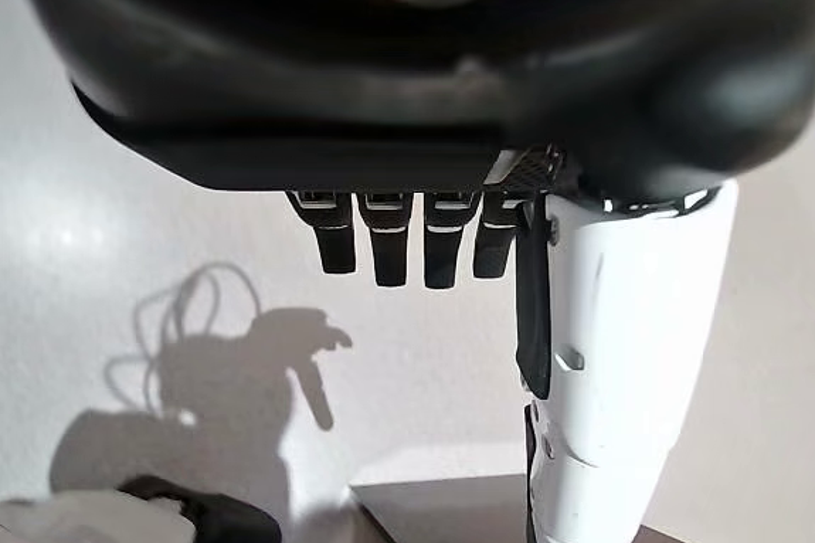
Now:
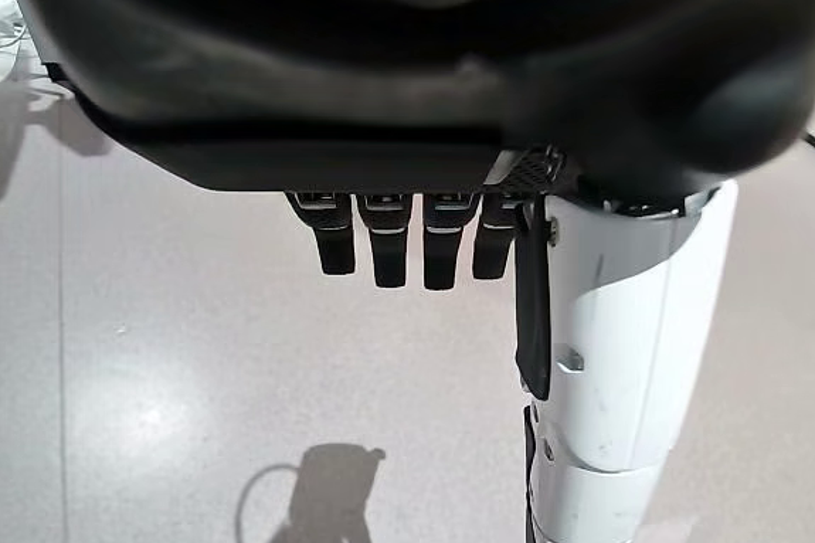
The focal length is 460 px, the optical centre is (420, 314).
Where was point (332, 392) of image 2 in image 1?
[218, 253]
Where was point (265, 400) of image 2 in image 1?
[137, 247]
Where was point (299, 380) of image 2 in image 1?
[182, 233]
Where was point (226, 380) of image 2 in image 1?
[91, 215]
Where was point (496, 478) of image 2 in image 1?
[378, 375]
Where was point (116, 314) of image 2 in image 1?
out of view
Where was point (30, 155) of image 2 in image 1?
out of view
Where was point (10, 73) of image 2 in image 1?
out of view
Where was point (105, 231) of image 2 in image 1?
out of view
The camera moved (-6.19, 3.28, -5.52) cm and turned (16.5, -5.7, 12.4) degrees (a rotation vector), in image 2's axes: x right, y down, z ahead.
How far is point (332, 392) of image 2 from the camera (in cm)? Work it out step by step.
In image 1: (218, 253)
Lens distortion: small
Without the rotation = (218, 253) rotated by (-16.5, 5.7, -12.4) degrees = (274, 425)
Parallax in x = 274 - 332 = -58 px
Pixels from centre = 274 - 420 = -146 px
Depth = (focal length * move right - pixels from centre * move ahead) / parallax = (460 * (-6.19) - (-146) * (-5.52)) / (-58) = (-2847.4 - 805.92) / (-58) = -3653.32 / (-58) = 63.0 cm
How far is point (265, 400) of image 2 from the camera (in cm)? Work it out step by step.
In image 1: (137, 247)
Lens distortion: small
Without the rotation = (137, 247) rotated by (-16.5, 5.7, -12.4) degrees = (199, 435)
Parallax in x = 199 - 265 = -66 px
Pixels from centre = 199 - 420 = -221 px
Depth = (focal length * move right - pixels from centre * move ahead) / parallax = (460 * (-6.19) - (-221) * (-5.52)) / (-66) = (-2847.4 - 1219.92) / (-66) = -4067.32 / (-66) = 61.6 cm
